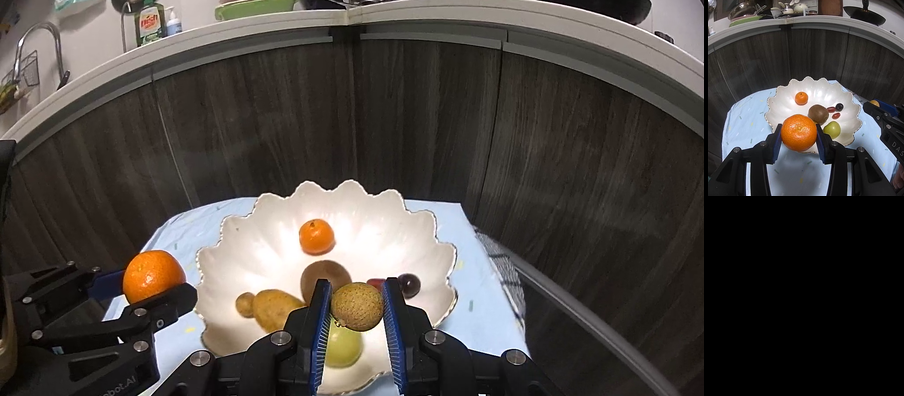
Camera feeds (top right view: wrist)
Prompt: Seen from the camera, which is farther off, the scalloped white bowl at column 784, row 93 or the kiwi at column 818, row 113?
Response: scalloped white bowl

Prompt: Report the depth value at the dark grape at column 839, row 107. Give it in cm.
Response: 29.7

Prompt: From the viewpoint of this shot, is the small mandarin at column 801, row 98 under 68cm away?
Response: Yes

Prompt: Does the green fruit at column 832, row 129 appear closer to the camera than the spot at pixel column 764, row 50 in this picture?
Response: Yes

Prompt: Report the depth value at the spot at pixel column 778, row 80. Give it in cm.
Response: 63.1

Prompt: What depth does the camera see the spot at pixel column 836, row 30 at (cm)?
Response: 33.5

